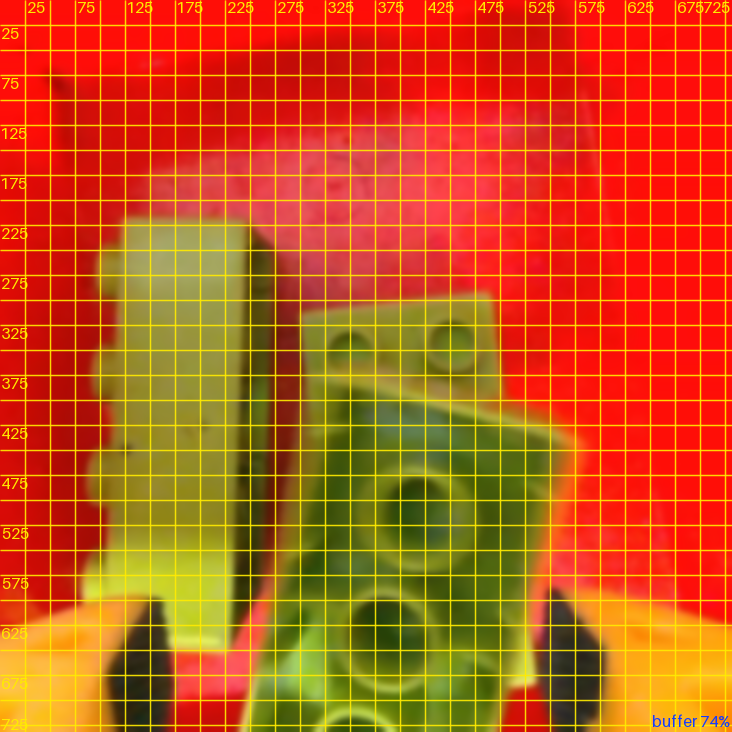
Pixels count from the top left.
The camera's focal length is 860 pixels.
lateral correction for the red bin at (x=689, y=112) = right
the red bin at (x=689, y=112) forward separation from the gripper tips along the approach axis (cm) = 5
